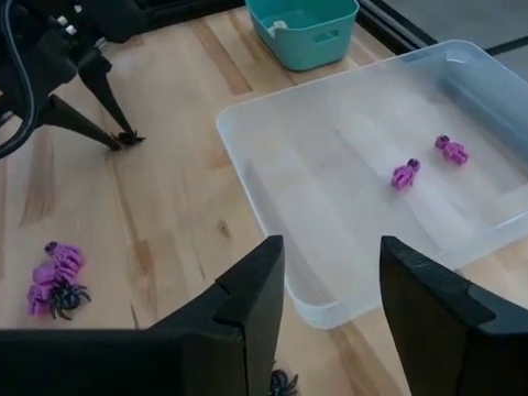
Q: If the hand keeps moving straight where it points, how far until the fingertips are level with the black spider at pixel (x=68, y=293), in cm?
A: 12.2 cm.
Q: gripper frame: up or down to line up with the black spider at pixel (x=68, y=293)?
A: Down.
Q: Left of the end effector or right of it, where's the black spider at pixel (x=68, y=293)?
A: Left.
